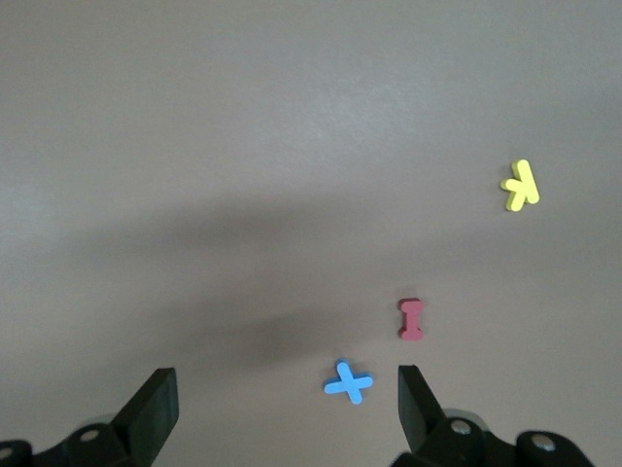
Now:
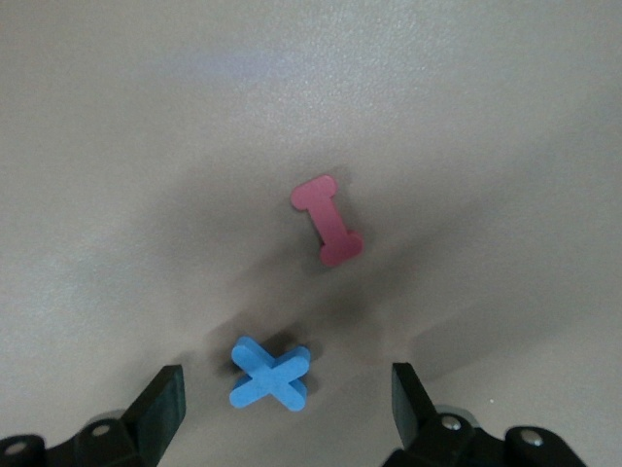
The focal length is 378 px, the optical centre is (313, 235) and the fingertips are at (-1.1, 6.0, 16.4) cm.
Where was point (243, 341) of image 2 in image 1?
[344, 361]
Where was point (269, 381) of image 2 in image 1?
[349, 385]
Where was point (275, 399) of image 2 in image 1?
[347, 394]
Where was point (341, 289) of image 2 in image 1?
[401, 351]
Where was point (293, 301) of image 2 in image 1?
[376, 349]
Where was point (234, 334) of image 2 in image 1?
[340, 355]
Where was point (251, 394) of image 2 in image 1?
[337, 388]
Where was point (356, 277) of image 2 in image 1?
[414, 349]
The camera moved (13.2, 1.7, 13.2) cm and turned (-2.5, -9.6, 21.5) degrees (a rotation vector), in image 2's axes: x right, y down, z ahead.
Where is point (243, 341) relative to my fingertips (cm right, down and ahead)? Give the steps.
Match in image 1: (344, 361)
Lens distortion: small
Without the rotation = (344, 361) rotated by (2.5, 9.6, -21.5) degrees = (450, 315)
Disparity in x = 450 - 243 = 207 px
Pixels from centre = 450 - 313 = 137 px
Depth = (focal length * move right - pixels from centre * move ahead) / disparity = (378 * 13.2 - 137 * 13.2) / 207 = (4989.6 - 1808.4) / 207 = 3181.2 / 207 = 15.4 cm
Right of the camera = (x - centre x) * depth / focal length = (243 - 313) * 15.4 / 378 = -2.9 cm
Down from the camera = (y - centre y) * depth / focal length = (341 - 235) * 15.4 / 378 = 4.3 cm
From the fingertips = (right, down, depth) - fingertips = (-2.9, 4.3, 15.4) - (-1.1, 6.0, 16.4) = (-1.8, -1.7, -1.0) cm
Would closing now pinch that exact spot? maybe
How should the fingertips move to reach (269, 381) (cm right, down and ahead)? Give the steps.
Match in image 1: (349, 385)
Lens distortion: small
Without the rotation = (349, 385) rotated by (2.5, 9.6, -21.5) degrees = (464, 336)
Disparity in x = 464 - 269 = 195 px
Pixels from centre = 464 - 313 = 151 px
Depth = (focal length * move right - pixels from centre * move ahead) / disparity = (378 * 13.2 - 151 * 13.2) / 195 = (4989.6 - 1993.2) / 195 = 2996.4 / 195 = 15.4 cm
Right of the camera = (x - centre x) * depth / focal length = (269 - 313) * 15.4 / 378 = -1.8 cm
Down from the camera = (y - centre y) * depth / focal length = (381 - 235) * 15.4 / 378 = 5.9 cm
From the fingertips = (right, down, depth) - fingertips = (-1.8, 5.9, 15.4) - (-1.1, 6.0, 16.4) = (-0.7, -0.1, -1.0) cm
Would closing now pinch that exact spot? yes
